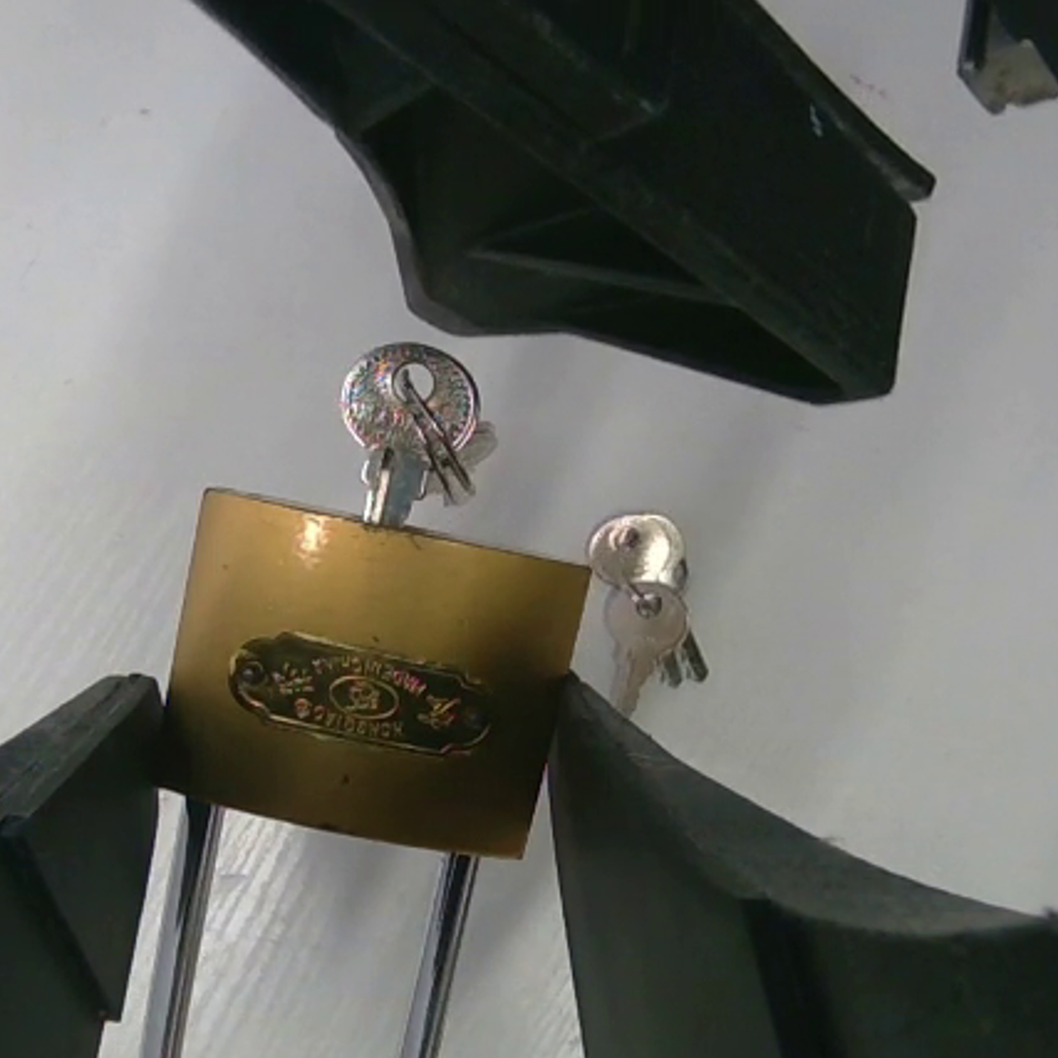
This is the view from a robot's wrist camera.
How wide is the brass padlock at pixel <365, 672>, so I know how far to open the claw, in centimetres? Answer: 5.5
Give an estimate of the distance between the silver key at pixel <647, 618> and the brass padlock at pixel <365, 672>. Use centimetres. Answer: 12.0
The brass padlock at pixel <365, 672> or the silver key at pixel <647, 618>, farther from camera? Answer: silver key
